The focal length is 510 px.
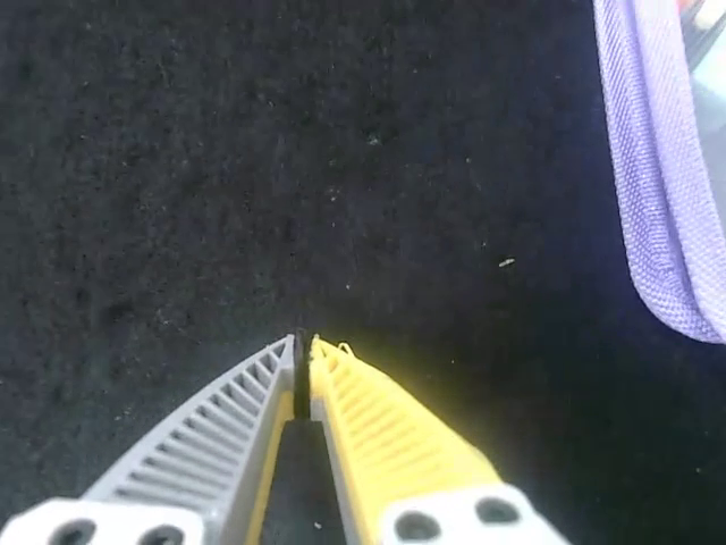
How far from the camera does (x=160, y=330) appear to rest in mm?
148

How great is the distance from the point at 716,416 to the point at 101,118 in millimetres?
195

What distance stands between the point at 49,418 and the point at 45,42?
116 millimetres

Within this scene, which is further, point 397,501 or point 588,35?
point 588,35

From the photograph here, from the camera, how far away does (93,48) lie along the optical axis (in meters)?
0.163

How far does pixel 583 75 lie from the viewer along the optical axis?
15.4 centimetres

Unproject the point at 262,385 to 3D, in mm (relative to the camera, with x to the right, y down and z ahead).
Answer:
(-19, 26, 113)

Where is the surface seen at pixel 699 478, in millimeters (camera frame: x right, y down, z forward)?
(92, 56, 135)

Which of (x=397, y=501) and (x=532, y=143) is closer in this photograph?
(x=397, y=501)

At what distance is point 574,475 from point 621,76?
0.372 ft

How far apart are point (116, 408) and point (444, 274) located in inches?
3.93

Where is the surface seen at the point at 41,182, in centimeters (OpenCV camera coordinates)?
(-9.3, -2.5, 15.6)

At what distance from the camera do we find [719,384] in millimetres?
139

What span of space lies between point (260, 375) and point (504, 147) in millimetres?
95

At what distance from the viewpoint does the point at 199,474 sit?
84 millimetres

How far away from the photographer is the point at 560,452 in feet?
0.453

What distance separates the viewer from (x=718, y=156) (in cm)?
14.8

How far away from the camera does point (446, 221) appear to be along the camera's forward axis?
0.149m

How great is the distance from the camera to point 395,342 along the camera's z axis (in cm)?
14.5

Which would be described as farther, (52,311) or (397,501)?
(52,311)

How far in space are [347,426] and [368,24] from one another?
0.397ft
